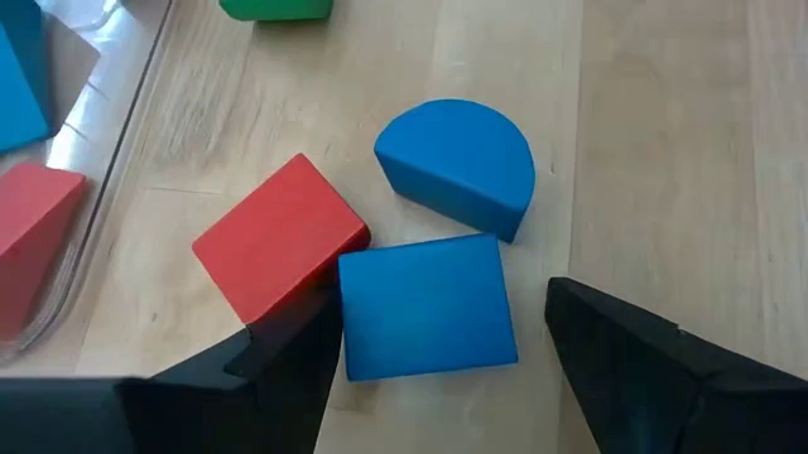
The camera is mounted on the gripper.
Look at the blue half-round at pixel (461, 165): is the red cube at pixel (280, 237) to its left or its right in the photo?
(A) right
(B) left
B
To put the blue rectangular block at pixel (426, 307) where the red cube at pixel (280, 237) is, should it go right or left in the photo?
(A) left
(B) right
A
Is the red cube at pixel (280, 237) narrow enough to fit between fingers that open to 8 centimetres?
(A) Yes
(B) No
A
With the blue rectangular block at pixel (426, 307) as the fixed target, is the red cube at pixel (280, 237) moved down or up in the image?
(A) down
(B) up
A
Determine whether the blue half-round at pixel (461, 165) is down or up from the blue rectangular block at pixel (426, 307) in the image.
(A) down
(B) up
B
